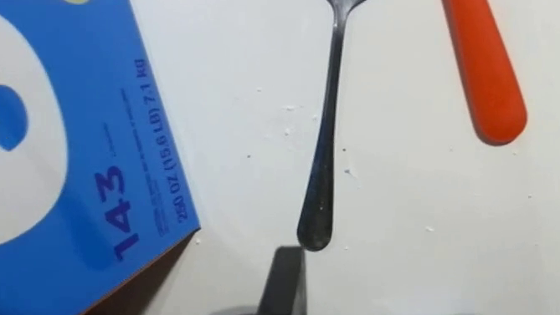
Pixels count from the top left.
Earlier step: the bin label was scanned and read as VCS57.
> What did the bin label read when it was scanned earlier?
VCS57
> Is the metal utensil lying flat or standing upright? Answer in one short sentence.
The metal utensil is lying flat.
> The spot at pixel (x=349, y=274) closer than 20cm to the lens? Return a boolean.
False
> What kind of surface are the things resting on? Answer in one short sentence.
They are on a white surface with small crumbs or specks scattered on it.
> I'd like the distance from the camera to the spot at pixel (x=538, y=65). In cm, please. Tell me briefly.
About 26.9cm from the camera.
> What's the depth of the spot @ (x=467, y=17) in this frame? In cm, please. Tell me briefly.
The spot @ (x=467, y=17) sits about 26.6cm away.
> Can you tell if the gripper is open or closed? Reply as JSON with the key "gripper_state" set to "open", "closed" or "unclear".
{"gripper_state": "unclear"}
